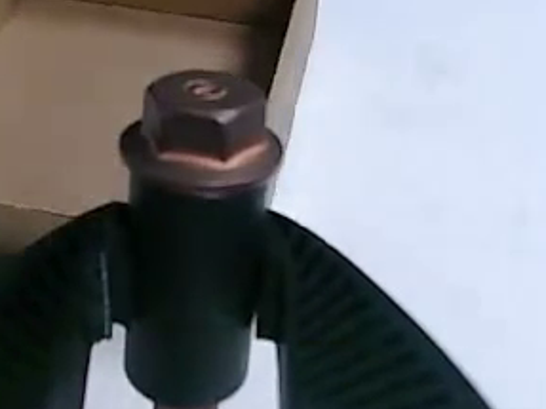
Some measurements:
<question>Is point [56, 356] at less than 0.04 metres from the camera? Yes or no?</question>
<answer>No.</answer>
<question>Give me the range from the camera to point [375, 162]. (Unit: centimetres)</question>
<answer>34.6 centimetres.</answer>
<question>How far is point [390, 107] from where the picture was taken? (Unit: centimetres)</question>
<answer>36.3 centimetres.</answer>
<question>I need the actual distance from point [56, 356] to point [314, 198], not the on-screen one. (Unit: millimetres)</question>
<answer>240 millimetres.</answer>
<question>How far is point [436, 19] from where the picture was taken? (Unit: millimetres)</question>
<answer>393 millimetres.</answer>
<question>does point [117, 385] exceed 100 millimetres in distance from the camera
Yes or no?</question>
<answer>Yes.</answer>
